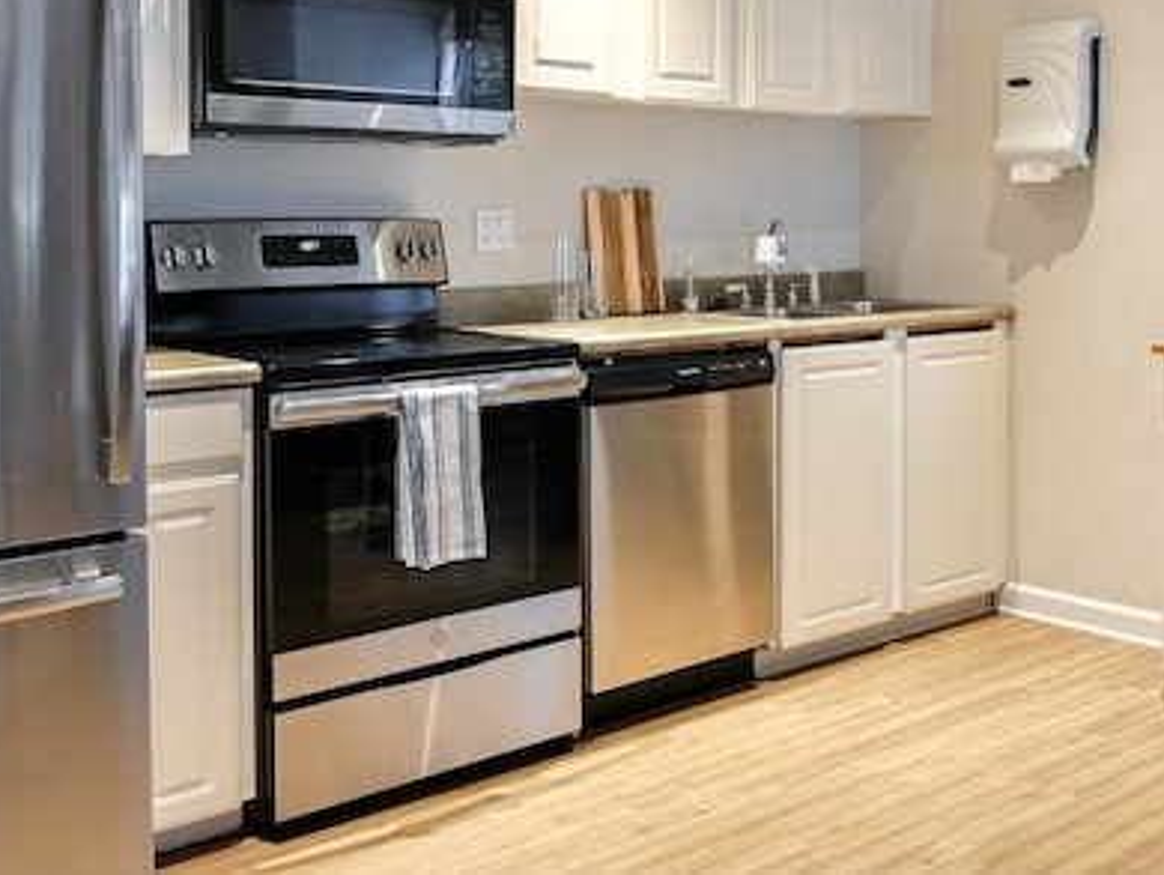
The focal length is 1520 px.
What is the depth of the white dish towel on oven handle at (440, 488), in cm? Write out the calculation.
Endpoints: (434, 384), (442, 566)
Actual size ≈ 36.0 cm
Size in the image = √((442 − 434)² + (566 − 384)²) = 182 px
Depth = focal length × actual size ÷ size in the image = 1520 × 36.0 ÷ 182 = 300.7 cm
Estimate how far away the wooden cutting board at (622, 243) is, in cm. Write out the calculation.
Endpoints: (613, 185), (626, 315)
Actual size ≈ 35.7 cm
Size in the image = √((626 − 613)² + (315 − 185)²) = 131 px
Depth = focal length × actual size ÷ size in the image = 1520 × 35.7 ÷ 131 = 414.2 cm
